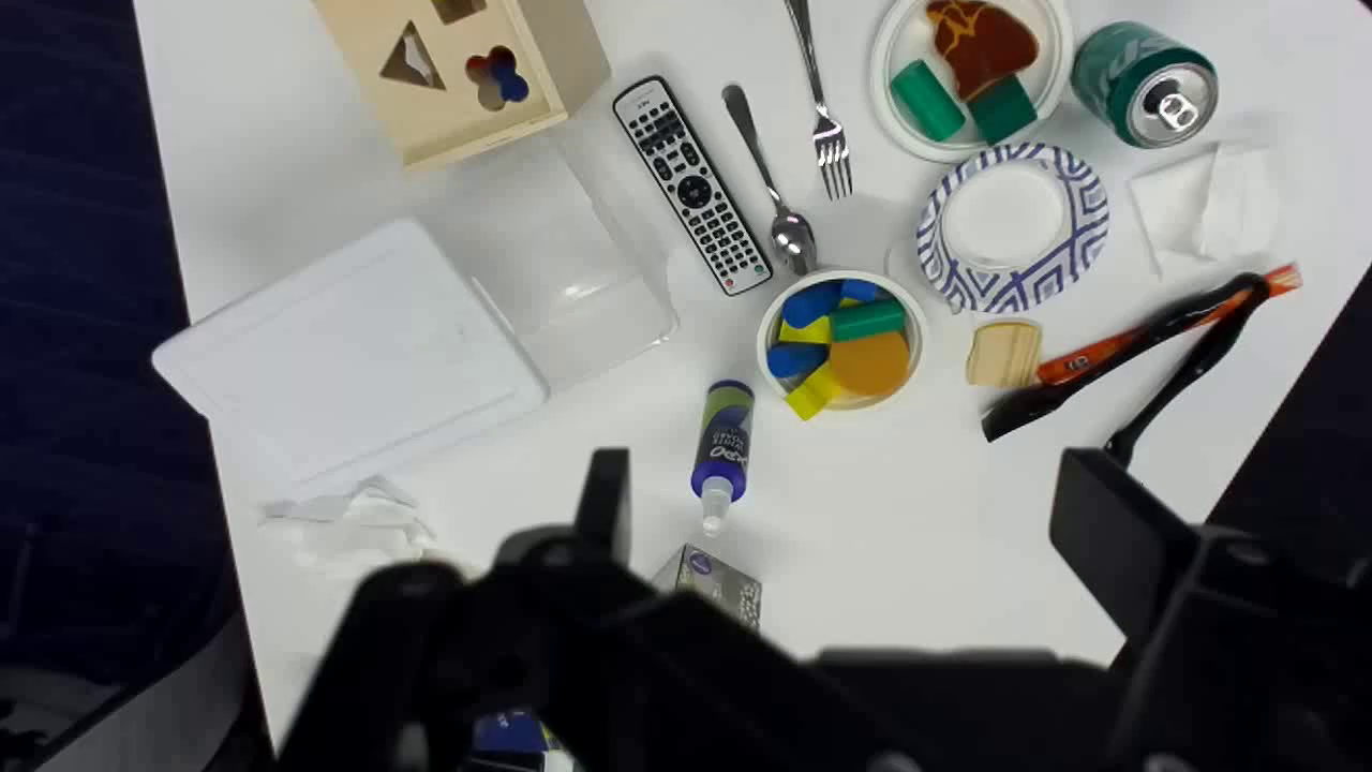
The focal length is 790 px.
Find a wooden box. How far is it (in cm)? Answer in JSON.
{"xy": [450, 119], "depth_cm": 55.1}
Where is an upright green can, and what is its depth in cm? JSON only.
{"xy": [1142, 86], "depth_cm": 52.2}
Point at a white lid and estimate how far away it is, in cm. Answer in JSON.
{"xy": [354, 354], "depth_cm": 63.1}
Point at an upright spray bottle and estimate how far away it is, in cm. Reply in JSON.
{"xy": [728, 429], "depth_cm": 73.5}
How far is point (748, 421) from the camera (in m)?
0.77
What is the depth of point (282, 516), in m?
0.96
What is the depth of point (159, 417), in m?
1.85
